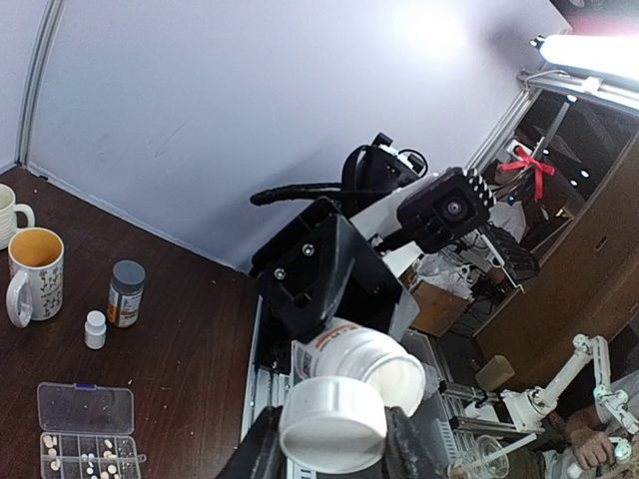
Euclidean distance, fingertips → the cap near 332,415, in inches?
Roughly 1.0 inches.
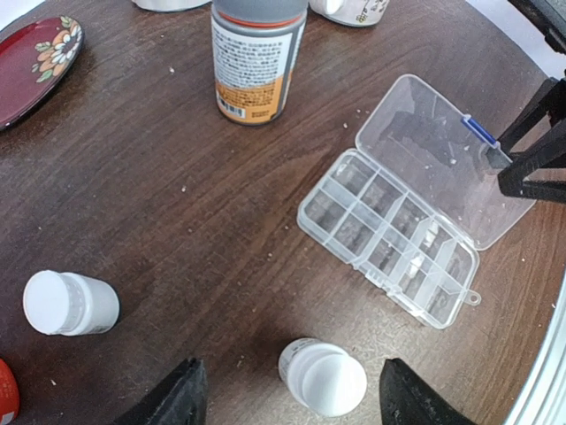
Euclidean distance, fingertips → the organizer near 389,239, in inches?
Roughly 4.8 inches.
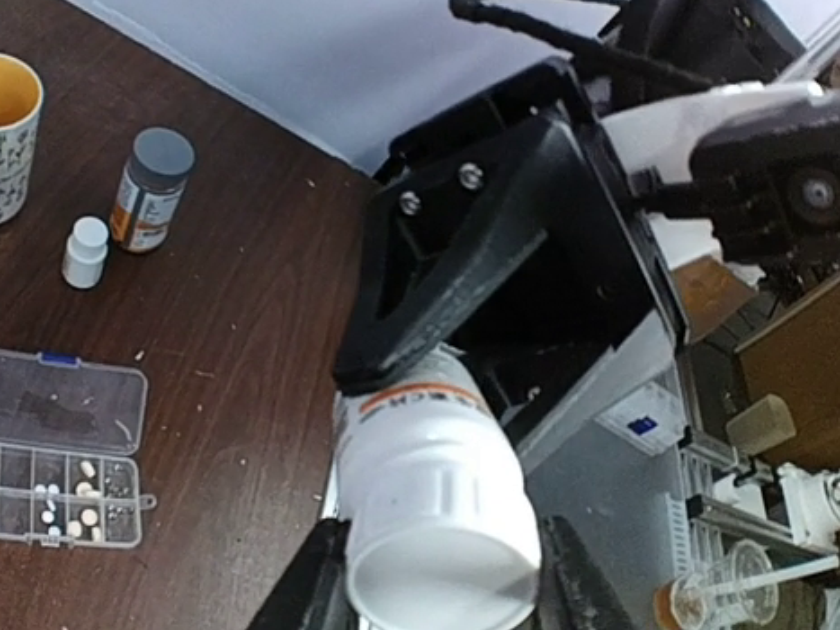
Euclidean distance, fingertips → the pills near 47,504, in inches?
Roughly 14.5 inches.
